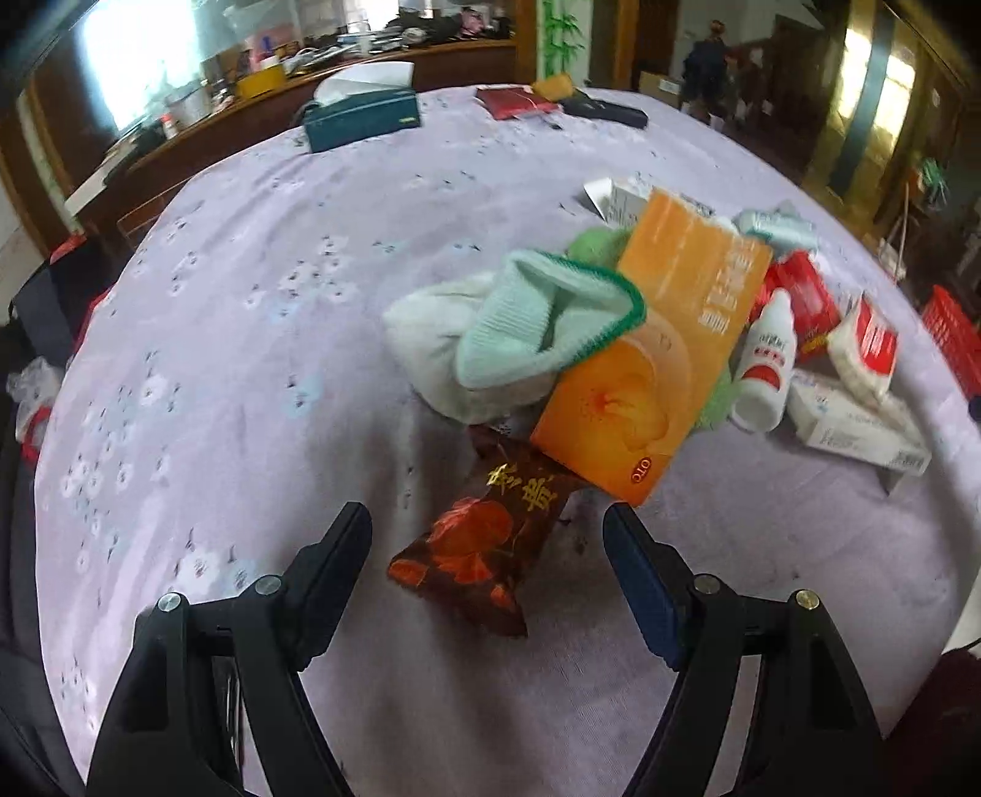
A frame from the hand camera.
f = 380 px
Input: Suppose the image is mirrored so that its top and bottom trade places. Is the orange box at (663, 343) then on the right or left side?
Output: right
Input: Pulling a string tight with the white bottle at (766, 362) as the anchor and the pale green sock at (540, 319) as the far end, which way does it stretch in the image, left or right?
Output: left
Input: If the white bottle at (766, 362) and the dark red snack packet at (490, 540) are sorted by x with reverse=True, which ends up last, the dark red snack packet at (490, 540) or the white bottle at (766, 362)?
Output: the dark red snack packet
